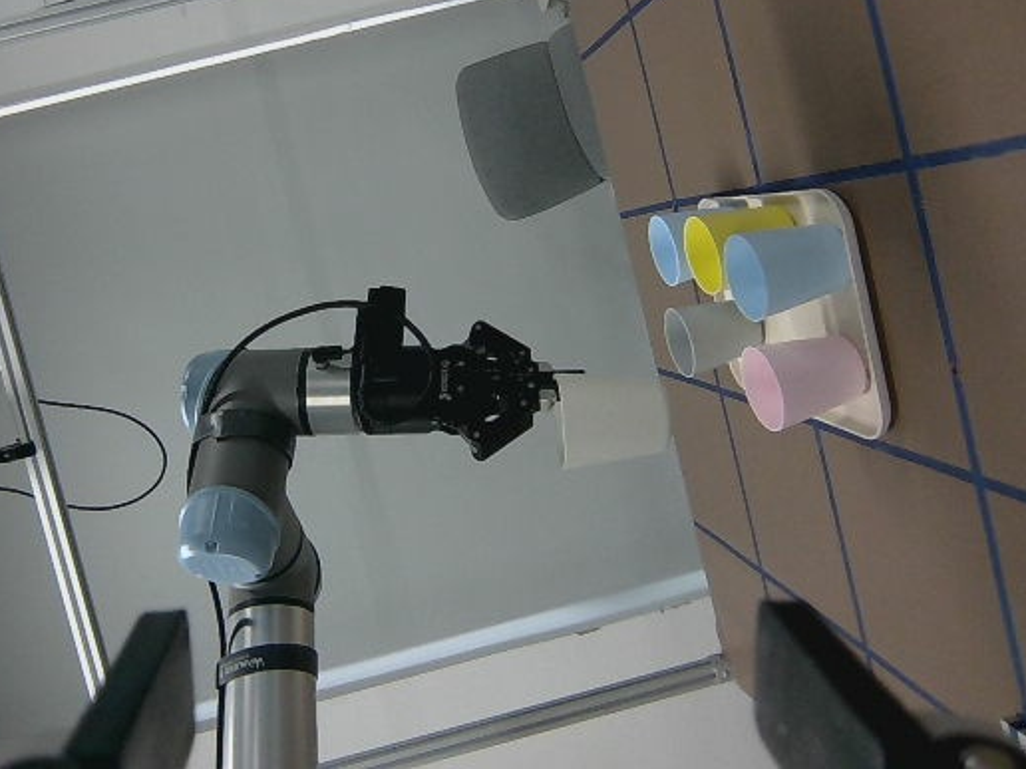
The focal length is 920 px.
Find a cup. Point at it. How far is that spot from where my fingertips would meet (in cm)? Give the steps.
Where the fingertips would meet: at (469, 631), depth ≈ 16.0 cm
Cup: at (800, 380), depth ≈ 77.4 cm
Forward = object depth − fingertip depth = 77.4 − 16.0 = 61.4 cm
Right of the fingertips ≈ 32.0 cm
Down from the fingertips ≈ 2.0 cm
Distance = √(forward² + right² + down²) = √(61.4² + 32.0² + 2.0²) = 69.3 cm
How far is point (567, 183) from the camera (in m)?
2.13
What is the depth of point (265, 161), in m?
2.38
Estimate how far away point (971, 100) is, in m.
0.58
